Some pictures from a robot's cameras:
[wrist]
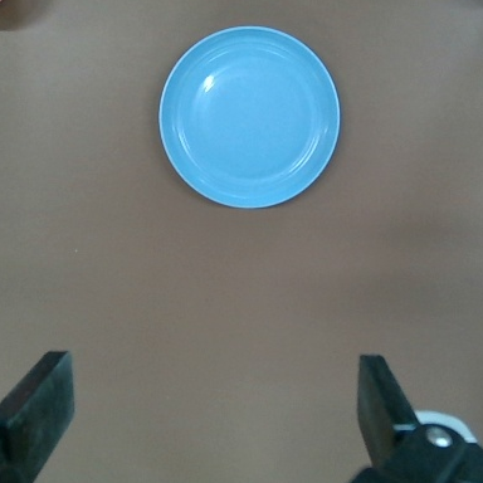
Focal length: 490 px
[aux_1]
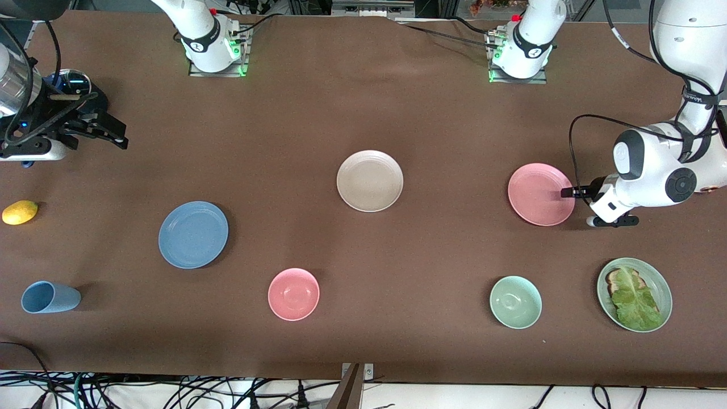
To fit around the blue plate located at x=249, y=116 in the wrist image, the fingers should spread 20.2 centimetres.
